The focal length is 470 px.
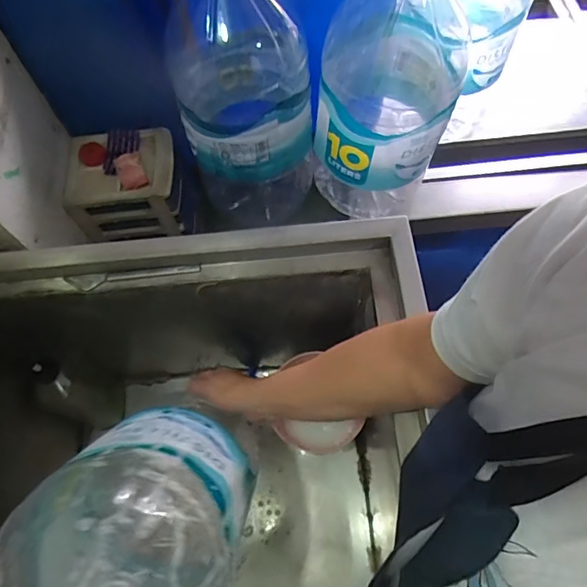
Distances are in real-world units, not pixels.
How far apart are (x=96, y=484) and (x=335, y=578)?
1.811 feet

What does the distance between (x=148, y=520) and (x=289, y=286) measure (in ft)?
1.035

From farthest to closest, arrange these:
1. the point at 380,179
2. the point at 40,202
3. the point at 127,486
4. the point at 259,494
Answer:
the point at 259,494 → the point at 380,179 → the point at 40,202 → the point at 127,486

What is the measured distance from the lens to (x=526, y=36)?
105.5 cm

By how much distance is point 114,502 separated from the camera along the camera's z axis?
34.8cm

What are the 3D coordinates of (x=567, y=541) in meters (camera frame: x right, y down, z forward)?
(0.121, 0.110, 0.206)

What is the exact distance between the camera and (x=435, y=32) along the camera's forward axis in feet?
2.193

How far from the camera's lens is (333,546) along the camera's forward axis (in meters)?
0.777

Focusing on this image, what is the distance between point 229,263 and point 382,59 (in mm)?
411

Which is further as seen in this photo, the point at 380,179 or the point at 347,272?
the point at 380,179

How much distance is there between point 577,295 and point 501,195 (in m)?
0.713

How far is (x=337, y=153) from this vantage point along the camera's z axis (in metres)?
0.693

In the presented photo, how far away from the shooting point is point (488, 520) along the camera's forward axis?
231mm

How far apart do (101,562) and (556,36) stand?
1302 millimetres

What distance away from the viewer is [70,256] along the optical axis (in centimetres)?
55.1

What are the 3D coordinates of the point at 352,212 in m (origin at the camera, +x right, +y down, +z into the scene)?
(0.104, -0.143, 0.825)

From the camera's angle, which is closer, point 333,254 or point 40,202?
point 333,254

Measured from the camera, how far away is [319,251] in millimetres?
559

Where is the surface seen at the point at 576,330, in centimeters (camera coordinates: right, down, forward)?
(13.0, 1.7, 21.4)

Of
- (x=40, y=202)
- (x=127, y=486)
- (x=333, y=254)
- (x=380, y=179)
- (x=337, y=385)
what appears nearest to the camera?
(x=127, y=486)

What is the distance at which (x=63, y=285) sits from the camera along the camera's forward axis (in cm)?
55.7

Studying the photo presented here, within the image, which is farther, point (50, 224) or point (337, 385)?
point (50, 224)

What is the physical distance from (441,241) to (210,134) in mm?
627
